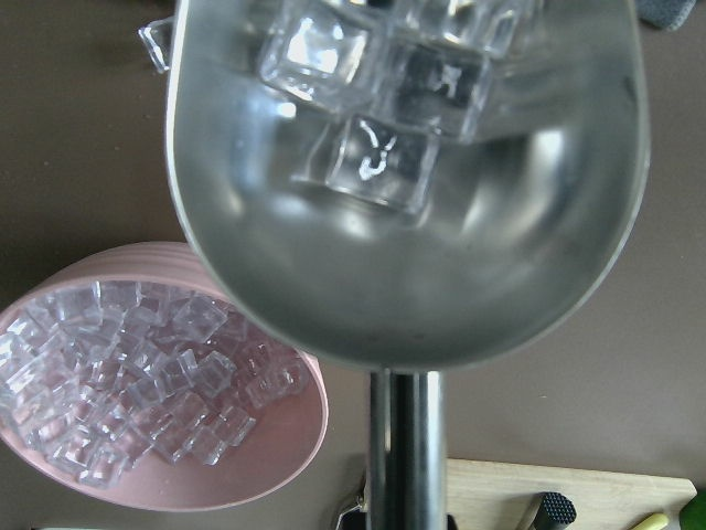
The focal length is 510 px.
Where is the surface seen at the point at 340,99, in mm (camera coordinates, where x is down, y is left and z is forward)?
(-38, 3, 120)

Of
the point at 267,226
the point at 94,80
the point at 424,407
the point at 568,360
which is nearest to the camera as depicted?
the point at 424,407

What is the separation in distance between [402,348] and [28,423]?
0.296 metres

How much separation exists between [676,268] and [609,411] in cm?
15.3

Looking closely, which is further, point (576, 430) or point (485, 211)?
point (576, 430)

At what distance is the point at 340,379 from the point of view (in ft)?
1.387

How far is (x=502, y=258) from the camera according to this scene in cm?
11.6

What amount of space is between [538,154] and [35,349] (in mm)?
288

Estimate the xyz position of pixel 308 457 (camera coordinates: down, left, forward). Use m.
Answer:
(0.124, 0.029, 0.326)

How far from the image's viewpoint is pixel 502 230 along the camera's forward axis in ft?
0.384

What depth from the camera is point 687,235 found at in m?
0.360

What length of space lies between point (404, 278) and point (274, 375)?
254 millimetres

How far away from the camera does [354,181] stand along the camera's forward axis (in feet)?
0.395

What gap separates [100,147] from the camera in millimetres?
311

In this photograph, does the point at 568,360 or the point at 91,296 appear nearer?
the point at 91,296

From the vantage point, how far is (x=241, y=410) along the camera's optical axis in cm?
37.2

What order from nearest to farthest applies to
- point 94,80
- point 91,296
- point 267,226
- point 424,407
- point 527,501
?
point 424,407
point 267,226
point 91,296
point 94,80
point 527,501

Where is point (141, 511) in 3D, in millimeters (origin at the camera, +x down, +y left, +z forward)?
(251, 215, 515)

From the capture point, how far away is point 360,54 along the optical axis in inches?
4.66

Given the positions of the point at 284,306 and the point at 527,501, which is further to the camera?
the point at 527,501

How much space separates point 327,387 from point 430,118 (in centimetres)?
33.8

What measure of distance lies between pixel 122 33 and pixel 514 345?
271 mm

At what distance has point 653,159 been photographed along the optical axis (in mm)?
328
